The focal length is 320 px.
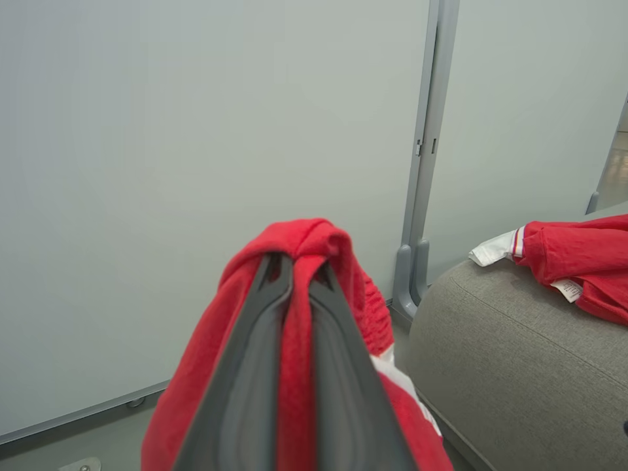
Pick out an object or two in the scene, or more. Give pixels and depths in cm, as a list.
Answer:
- clothing [312, 238]: 9.0 cm
- grey seat [521, 366]: 41.6 cm

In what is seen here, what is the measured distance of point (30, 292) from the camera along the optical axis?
43.0 centimetres

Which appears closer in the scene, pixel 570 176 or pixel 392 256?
pixel 392 256

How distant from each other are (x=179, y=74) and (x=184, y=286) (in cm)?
34.9

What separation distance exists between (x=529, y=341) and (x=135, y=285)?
22.62 inches

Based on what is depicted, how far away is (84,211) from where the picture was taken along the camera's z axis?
430 millimetres

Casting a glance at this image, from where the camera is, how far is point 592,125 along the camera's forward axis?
109.4 centimetres

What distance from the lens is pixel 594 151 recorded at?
3.844ft

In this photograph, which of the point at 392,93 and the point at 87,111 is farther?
the point at 392,93

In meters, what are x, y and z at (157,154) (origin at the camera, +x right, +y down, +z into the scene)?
(-0.231, -0.121, 0.453)

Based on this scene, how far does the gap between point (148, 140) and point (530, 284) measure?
1.902 ft

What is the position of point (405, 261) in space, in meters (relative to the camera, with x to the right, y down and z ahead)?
(0.230, 0.066, 0.834)

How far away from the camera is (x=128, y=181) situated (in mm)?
446

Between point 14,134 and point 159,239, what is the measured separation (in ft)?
0.771

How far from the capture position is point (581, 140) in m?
1.095

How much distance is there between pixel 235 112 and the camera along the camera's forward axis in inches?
19.28

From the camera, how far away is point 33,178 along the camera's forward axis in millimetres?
382

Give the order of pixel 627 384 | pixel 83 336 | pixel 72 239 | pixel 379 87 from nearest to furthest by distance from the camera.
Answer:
pixel 627 384, pixel 72 239, pixel 83 336, pixel 379 87
